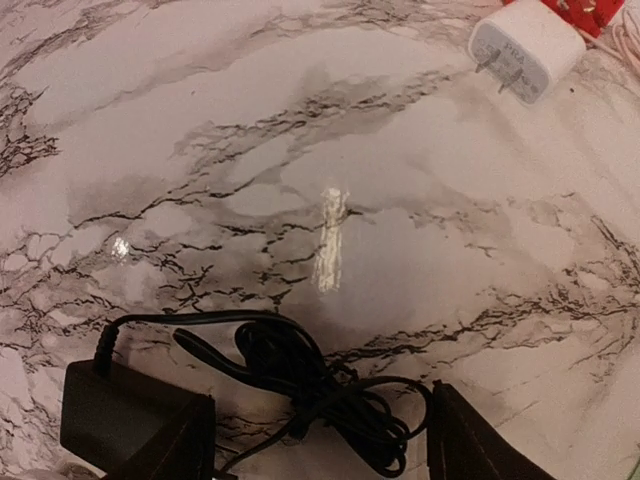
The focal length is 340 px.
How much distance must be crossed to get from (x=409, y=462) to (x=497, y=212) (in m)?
0.097

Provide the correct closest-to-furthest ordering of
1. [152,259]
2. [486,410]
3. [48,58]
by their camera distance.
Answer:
[486,410]
[152,259]
[48,58]

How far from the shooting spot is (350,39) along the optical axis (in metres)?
0.141

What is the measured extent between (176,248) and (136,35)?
0.427ft

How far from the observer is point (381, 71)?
135 mm

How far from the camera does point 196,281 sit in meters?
0.120

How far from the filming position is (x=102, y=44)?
0.156 metres

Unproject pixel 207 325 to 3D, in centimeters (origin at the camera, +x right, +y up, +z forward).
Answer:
(-3.7, -3.1, 11.6)

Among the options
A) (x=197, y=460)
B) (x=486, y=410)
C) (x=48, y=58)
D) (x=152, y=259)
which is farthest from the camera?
(x=48, y=58)

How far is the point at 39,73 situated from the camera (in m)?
0.158

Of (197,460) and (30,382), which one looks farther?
(30,382)

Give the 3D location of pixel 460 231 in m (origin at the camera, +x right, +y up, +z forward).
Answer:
(0.054, 0.002, 0.118)

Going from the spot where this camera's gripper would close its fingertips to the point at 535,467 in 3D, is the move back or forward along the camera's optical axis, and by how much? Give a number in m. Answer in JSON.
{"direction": "back", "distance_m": 0.043}

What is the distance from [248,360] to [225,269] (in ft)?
0.109

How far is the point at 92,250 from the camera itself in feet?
0.414

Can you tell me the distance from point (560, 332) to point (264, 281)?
0.115 metres

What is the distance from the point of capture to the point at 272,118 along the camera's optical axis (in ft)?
0.437

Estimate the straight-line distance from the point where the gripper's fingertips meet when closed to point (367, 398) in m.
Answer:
0.022

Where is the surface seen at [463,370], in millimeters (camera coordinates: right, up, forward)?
(53, -46, 107)

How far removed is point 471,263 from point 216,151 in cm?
10.6

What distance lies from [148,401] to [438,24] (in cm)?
20.0

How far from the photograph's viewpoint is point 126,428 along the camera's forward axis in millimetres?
89

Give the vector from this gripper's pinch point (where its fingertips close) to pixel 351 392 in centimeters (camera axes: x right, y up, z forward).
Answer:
(1.2, 0.2, 1.0)

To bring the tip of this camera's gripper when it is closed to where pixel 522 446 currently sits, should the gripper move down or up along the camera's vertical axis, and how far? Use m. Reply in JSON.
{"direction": "down", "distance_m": 0.028}

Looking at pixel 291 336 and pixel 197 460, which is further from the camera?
pixel 291 336

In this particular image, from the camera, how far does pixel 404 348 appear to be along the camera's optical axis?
110 millimetres
